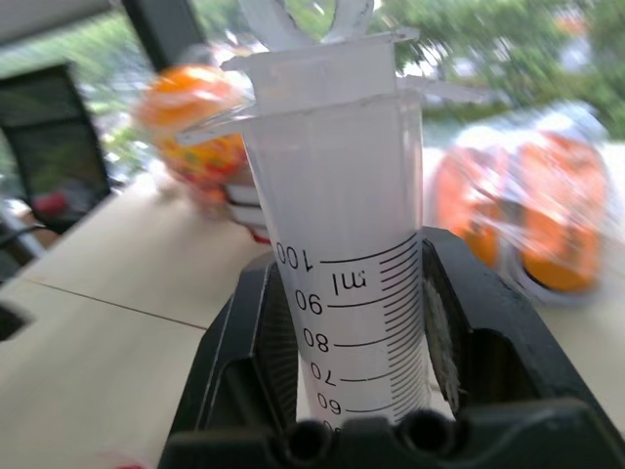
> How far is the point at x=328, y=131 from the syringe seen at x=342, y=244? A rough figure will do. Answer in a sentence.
They're about 20 millimetres apart.
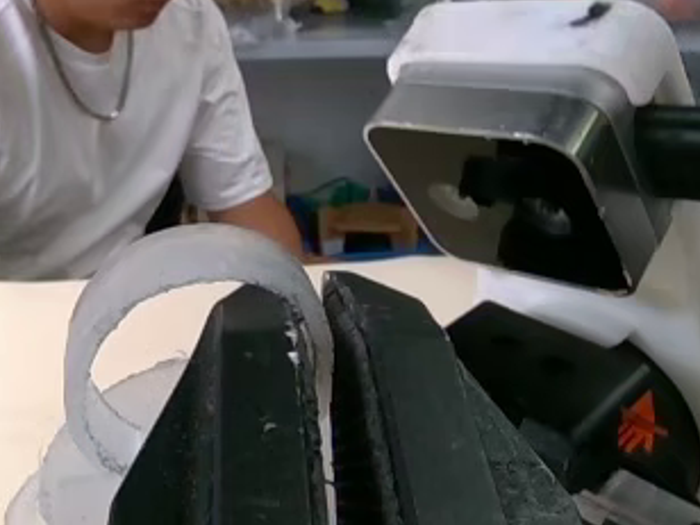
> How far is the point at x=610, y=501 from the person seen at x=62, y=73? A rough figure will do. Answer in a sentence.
They're about 818 millimetres apart.
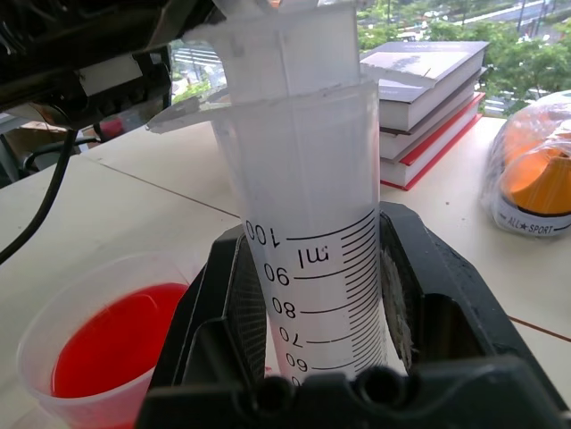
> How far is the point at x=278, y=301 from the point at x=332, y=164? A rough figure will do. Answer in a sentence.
They're about 35 millimetres apart.
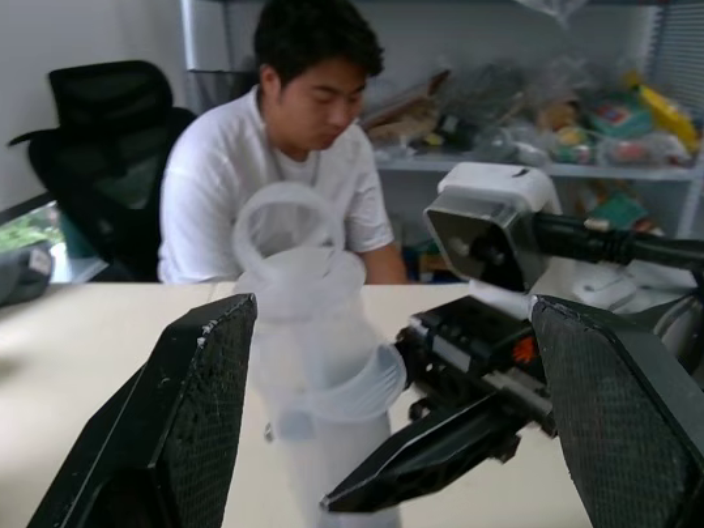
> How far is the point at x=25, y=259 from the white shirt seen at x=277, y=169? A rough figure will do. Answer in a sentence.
They're about 443 millimetres apart.
